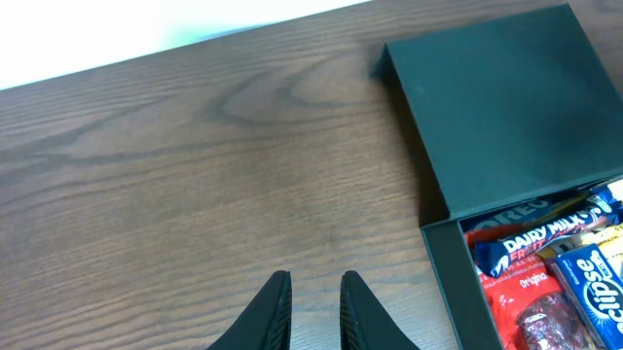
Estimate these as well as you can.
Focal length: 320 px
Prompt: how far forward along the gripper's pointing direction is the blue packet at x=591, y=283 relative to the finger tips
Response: approx. 0.124 meters

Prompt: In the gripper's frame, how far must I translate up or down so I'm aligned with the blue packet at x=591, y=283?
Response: down 0.123 meters

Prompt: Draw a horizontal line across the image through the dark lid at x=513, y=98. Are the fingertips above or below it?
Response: below

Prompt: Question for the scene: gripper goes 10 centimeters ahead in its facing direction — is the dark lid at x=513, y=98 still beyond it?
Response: yes

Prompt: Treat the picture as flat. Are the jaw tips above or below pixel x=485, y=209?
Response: below

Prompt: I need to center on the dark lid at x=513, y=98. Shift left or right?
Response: right

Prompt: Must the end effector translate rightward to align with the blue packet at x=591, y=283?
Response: yes

